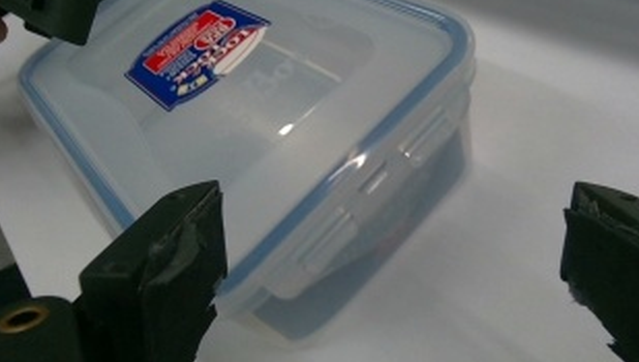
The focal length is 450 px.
**Depth to the spot at 505,294, please.**
15.8 cm

**Distance of the spot at 505,294 relative to the spot at 298,191?**
8.9 cm

**How far is the spot at 311,13 to the spot at 325,38?**
1.7 cm

